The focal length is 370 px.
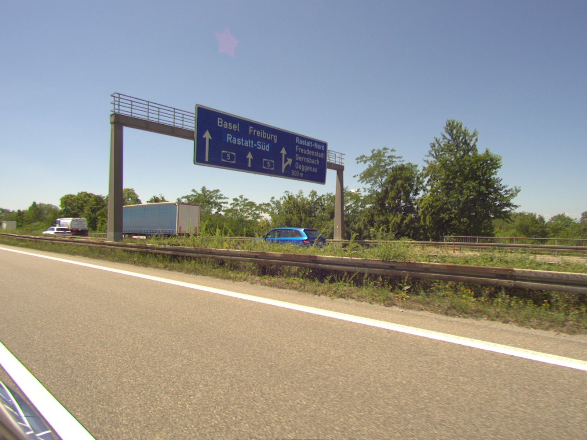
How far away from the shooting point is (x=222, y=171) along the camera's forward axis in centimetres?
2305

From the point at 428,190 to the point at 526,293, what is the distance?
943 inches

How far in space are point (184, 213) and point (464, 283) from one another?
30.9 metres

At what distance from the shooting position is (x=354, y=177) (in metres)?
35.6

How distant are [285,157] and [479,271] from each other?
2214 centimetres

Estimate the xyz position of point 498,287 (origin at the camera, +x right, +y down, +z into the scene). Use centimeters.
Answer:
(361, 116, 635)

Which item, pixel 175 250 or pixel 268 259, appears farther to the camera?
pixel 175 250

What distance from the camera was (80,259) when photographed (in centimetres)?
1578

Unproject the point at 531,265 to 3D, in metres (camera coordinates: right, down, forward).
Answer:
(3.79, 0.70, 5.71)

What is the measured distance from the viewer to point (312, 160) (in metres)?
29.5

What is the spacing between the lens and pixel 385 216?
32489 mm

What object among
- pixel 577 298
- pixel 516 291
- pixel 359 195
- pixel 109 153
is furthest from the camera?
pixel 359 195

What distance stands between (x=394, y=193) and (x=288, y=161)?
33.4ft

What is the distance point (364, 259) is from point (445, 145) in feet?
86.2

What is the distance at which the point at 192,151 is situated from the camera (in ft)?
71.1

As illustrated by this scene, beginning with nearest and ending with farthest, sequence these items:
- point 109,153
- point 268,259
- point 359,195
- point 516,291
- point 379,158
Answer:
point 516,291 < point 268,259 < point 109,153 < point 379,158 < point 359,195

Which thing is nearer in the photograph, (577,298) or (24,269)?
(577,298)

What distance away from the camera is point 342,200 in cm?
3258

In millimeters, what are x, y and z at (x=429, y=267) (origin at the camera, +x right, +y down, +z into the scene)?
(2524, 856, 6696)

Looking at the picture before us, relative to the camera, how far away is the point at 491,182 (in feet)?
84.6

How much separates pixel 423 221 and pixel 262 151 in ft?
46.0

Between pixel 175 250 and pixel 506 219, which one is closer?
pixel 175 250

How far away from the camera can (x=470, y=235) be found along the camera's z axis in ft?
93.1
